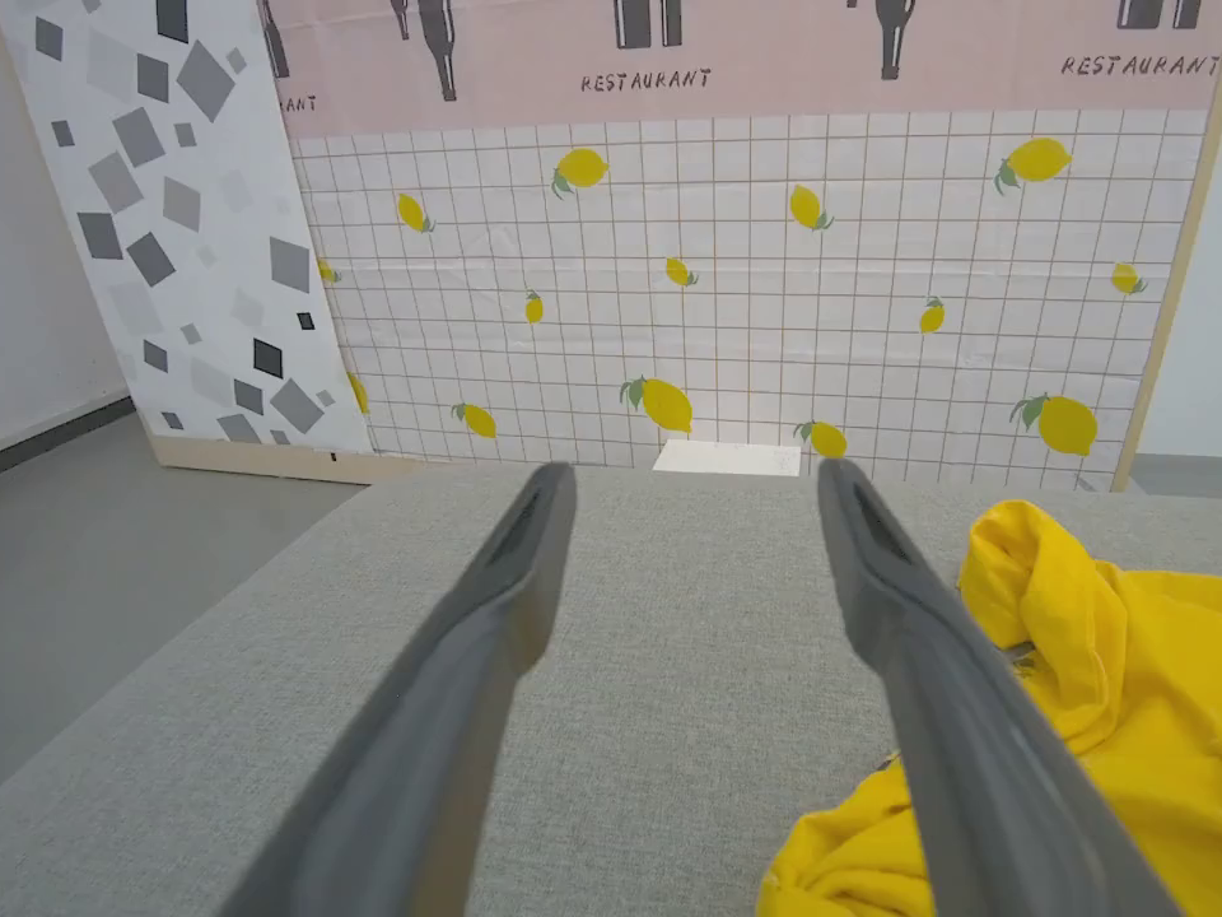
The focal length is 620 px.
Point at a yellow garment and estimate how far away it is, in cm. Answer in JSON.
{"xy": [1178, 645], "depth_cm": 24.2}
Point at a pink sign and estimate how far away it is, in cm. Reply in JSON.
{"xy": [391, 65], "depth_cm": 84.2}
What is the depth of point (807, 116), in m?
0.778
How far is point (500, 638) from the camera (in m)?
0.077
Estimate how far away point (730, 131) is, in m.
0.802
